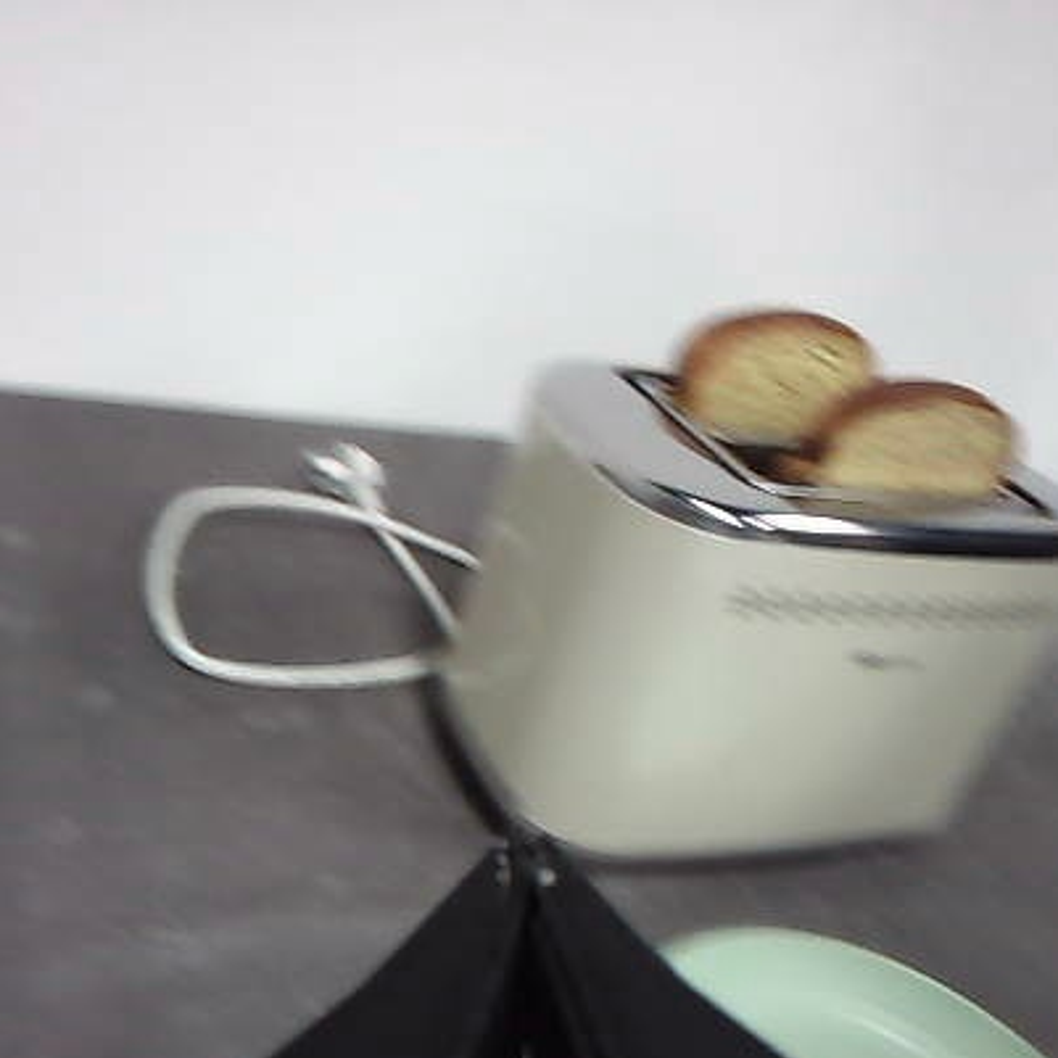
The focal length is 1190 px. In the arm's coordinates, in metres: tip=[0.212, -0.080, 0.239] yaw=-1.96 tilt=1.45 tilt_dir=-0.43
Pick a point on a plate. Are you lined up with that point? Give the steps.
Plate: pixel (885, 1025)
Where the gripper would land if it went straight down: below the image
Offset right in the image ≈ 0.204 m
Offset up in the image ≈ 0.233 m
Image right, in the arm's axes = (cos(yaw), sin(yaw)) = (cos(-1.96), sin(-1.96)) = (-0.379, -0.925)
Image up, in the arm's axes = (-sin(yaw), cos(yaw)) = (0.925, -0.379)
Move = offset right × image right + offset up × image up = 0.204 × (-0.379, -0.925) + 0.233 × (0.925, -0.379) = (0.138, -0.277) m
Target = tip + move = (0.212, -0.080) + (0.138, -0.277) = (0.350, -0.357) m
Length of the move = √(0.138² + (-0.277)²) = 0.309 m
Lined up (within 0.02 m)? 0.309 ≥ 0.02, so no
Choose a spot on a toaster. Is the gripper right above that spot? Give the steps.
Toaster: pixel (769, 660)
Where the gripper would land if it went straight down: below the image
Offset right in the image ≈ 0.125 m
Offset up in the image ≈ 0.288 m
Image right, in the arm's axes = (cos(yaw), sin(yaw)) = (cos(-1.96), sin(-1.96)) = (-0.379, -0.925)
Image up, in the arm's axes = (-sin(yaw), cos(yaw)) = (0.925, -0.379)
Move = offset right × image right + offset up × image up = 0.125 × (-0.379, -0.925) + 0.288 × (0.925, -0.379) = (0.219, -0.225) m
Target = tip + move = (0.212, -0.080) + (0.219, -0.225) = (0.431, -0.305) m
Length of the move = √(0.219² + (-0.225)²) = 0.314 m
Lined up (within 0.02 m)? 0.314 ≥ 0.02, so no
